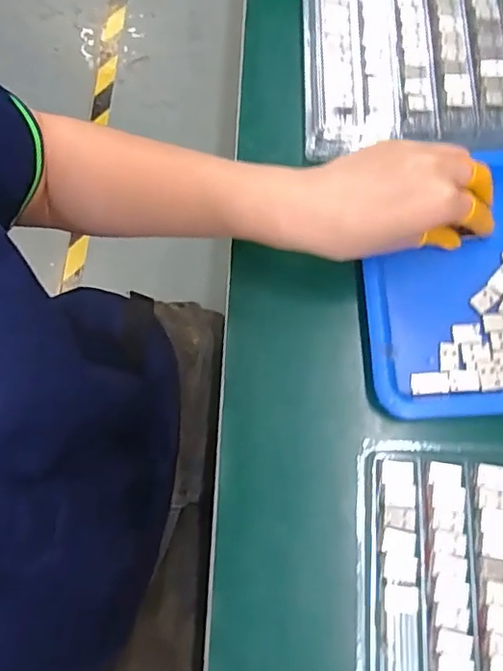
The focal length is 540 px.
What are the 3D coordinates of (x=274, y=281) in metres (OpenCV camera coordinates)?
(0.019, -0.040, 0.373)

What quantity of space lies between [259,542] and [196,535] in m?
0.185

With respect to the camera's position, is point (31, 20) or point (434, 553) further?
point (31, 20)

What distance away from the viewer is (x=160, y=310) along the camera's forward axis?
1.882 ft

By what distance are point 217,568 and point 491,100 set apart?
359 mm

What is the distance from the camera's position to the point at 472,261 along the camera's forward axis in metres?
0.350

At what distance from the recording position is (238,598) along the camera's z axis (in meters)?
0.336

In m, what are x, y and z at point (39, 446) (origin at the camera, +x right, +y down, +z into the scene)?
(-0.093, 0.047, 0.262)

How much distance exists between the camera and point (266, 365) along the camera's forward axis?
36.3 cm

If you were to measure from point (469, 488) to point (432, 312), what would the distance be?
0.110 metres

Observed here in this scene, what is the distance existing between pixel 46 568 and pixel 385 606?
180 mm

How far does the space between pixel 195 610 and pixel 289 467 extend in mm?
227

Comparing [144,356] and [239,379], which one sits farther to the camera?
[144,356]

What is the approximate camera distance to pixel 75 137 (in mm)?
356

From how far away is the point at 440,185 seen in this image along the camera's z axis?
284 mm

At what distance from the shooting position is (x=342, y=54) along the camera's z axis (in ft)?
1.221

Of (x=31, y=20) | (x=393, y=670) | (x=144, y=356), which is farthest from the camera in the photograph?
(x=31, y=20)

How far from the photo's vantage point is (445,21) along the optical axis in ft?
1.214

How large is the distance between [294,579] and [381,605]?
5.1 cm

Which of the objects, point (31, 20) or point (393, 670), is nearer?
point (393, 670)

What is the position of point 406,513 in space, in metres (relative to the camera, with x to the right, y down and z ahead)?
(0.093, 0.102, 0.323)

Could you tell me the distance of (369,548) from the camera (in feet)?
1.068

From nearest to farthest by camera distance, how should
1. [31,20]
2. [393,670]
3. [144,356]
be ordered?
[393,670] < [144,356] < [31,20]
